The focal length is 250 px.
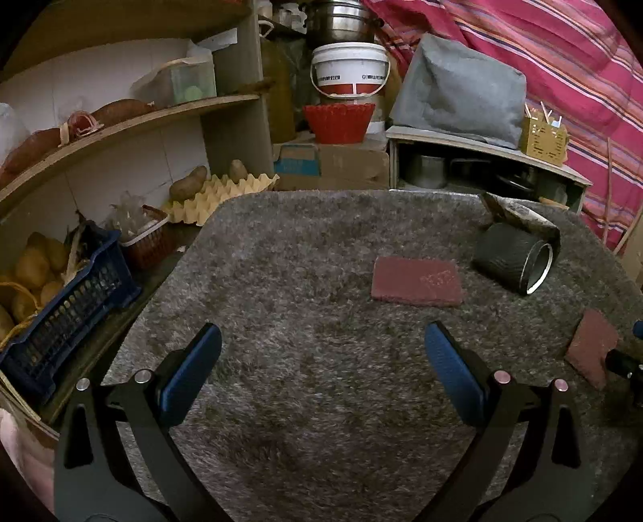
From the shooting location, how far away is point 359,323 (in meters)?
0.197

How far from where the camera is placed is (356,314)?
0.672 feet

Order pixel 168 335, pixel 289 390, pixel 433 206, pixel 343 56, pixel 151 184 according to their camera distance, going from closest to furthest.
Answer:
pixel 289 390 → pixel 168 335 → pixel 433 206 → pixel 151 184 → pixel 343 56

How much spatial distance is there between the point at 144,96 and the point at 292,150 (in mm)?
463

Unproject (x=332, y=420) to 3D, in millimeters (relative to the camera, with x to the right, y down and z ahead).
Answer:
(7, 104, 133)

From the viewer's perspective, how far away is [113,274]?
0.313m

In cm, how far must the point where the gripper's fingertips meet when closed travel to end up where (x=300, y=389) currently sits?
6.3

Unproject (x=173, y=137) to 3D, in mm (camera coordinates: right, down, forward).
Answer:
(-460, -368, 607)

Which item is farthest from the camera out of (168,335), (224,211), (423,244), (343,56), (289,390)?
(343,56)

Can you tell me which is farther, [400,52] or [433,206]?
[400,52]

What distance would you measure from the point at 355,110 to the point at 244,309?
657mm

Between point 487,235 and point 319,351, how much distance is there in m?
0.210

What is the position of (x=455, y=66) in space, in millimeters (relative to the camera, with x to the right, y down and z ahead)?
(432, -615, 535)

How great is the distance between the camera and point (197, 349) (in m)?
0.084

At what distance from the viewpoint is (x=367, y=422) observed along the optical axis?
0.130 meters

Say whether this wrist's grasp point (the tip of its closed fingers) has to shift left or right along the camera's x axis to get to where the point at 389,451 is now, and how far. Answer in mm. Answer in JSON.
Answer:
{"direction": "right", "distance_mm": 41}

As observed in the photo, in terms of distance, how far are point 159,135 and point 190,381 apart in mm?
763

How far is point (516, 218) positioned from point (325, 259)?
0.227 m

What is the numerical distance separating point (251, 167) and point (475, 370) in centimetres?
78.7

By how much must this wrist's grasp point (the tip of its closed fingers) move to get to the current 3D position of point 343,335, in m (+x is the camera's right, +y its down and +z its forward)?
(0.018, 0.028, 0.058)

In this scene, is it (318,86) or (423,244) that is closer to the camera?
(423,244)

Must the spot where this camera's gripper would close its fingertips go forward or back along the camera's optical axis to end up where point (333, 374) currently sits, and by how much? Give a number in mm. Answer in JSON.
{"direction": "forward", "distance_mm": 31}

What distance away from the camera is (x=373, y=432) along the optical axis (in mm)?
123

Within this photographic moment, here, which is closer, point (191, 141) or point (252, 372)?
point (252, 372)

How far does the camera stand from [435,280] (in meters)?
0.213

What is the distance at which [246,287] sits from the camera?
239 millimetres

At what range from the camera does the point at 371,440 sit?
0.391 feet
